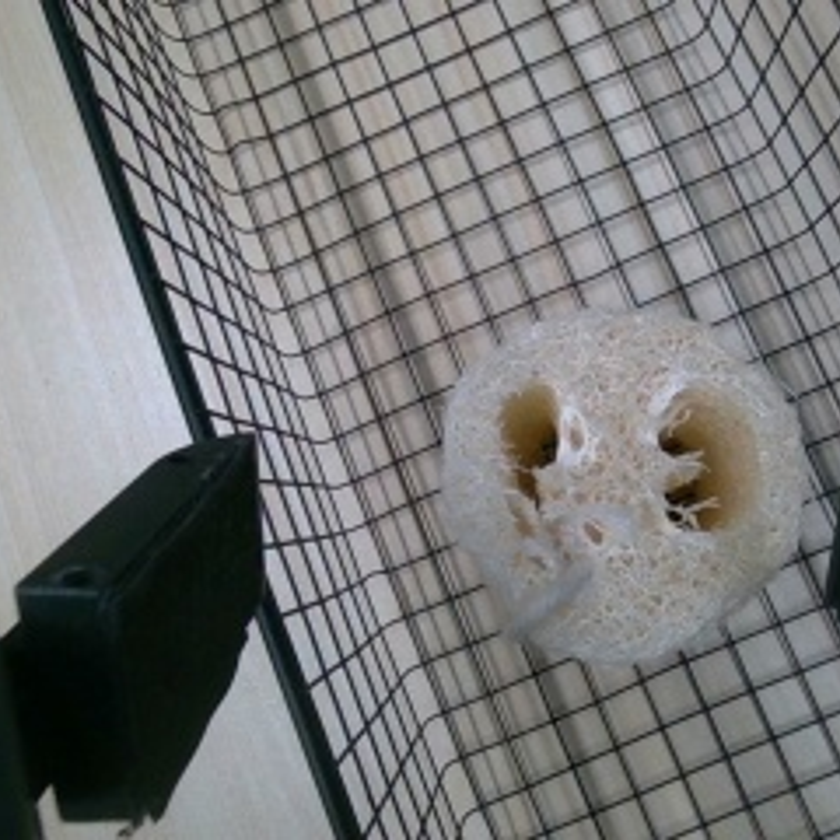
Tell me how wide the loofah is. That'd be about 59 millimetres.
